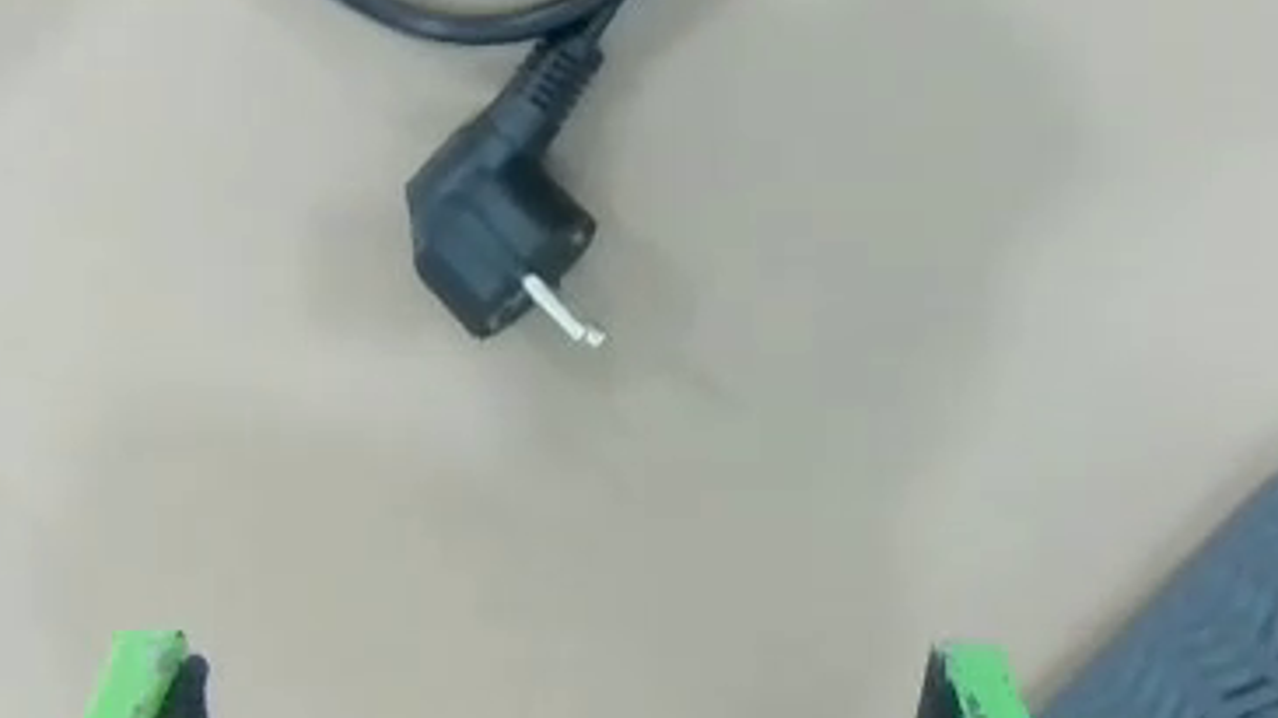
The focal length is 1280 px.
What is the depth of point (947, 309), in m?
0.31
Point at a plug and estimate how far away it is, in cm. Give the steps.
Location: (502, 232)
Edges: (407, 194), (568, 192)
Size in the image = sqrt((568 - 407)^2 + (194 - 192)^2) = 161 px
Real size ≈ 3.5 cm
Distance from the camera = focal length * real size / size in the image = 1280 * 3.5 / 161 = 27.8 cm
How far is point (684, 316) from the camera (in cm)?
30.3
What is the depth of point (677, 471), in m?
0.31
